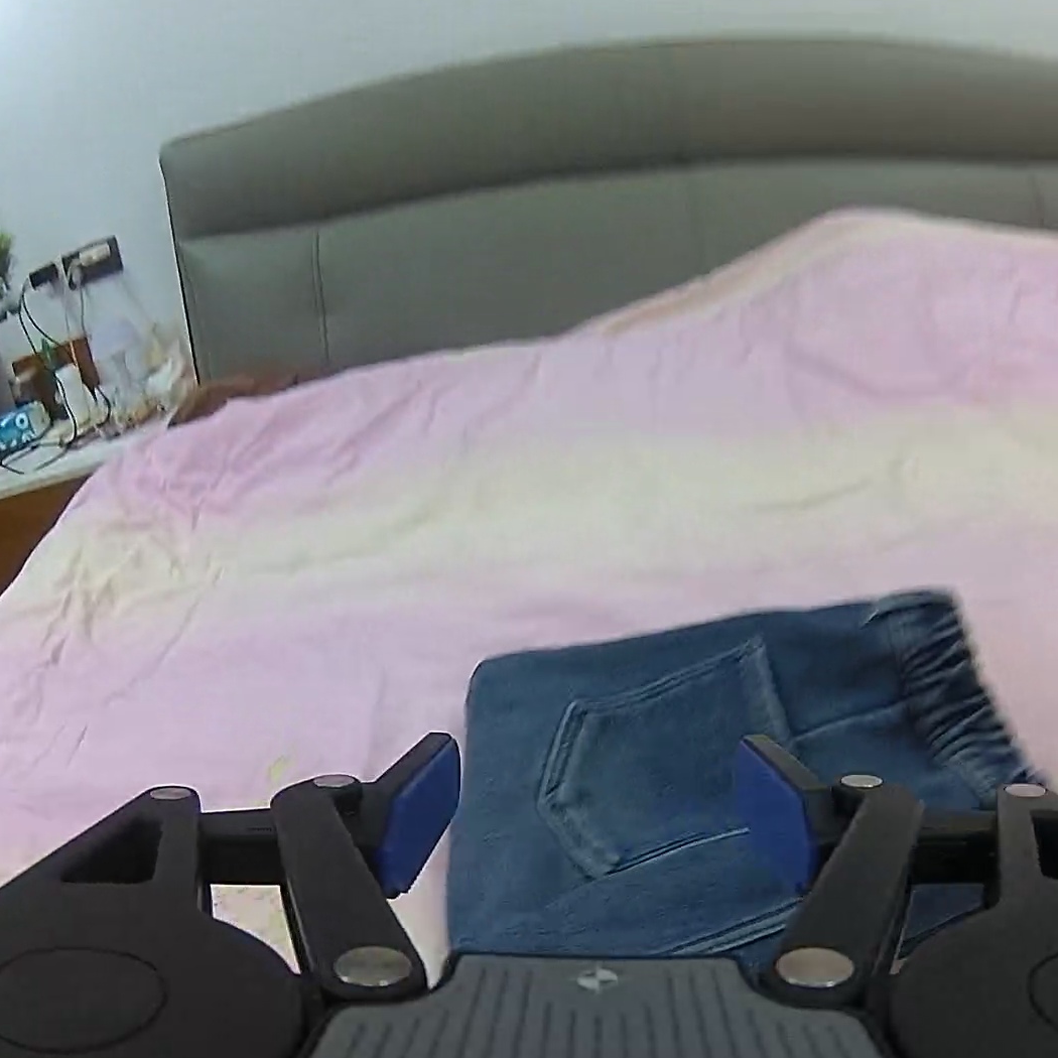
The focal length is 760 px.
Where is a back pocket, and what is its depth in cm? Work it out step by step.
Position in the image: (640, 762)
Endpoints: (539, 806), (786, 720)
Span in the image = √((786 - 539)² + (806 - 720)²) = 262 px
Actual span ≈ 14.0 cm
Depth = focal length × actual span / span in the image = 760 × 14.0 / 262 = 40.6 cm
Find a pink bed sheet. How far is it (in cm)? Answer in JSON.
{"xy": [1054, 430], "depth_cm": 73.0}
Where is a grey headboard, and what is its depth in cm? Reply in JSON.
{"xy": [533, 193], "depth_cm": 117.0}
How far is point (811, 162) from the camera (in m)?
1.13
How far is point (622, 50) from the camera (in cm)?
107.2
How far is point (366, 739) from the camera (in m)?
0.49
